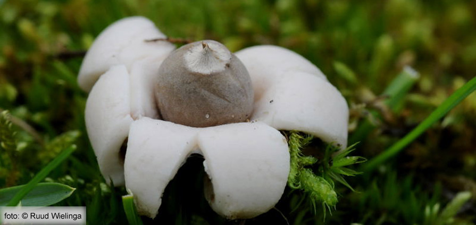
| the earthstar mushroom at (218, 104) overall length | 1.1 in. |
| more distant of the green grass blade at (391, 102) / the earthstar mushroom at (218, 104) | The green grass blade. |
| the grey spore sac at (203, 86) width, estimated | 0.4 in. |
